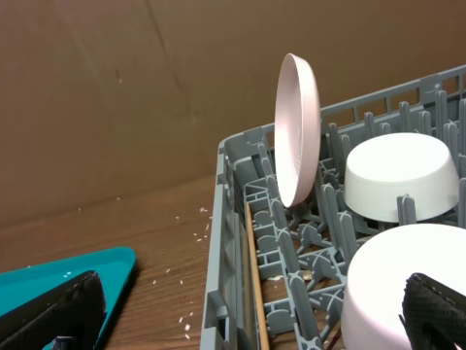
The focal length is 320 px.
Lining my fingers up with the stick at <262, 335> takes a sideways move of 0.7 centimeters right.
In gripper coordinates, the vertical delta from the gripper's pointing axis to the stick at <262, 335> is 15.2 centimeters down.
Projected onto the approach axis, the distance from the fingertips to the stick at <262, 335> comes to 10.4 centimeters.
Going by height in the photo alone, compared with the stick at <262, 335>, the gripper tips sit higher.
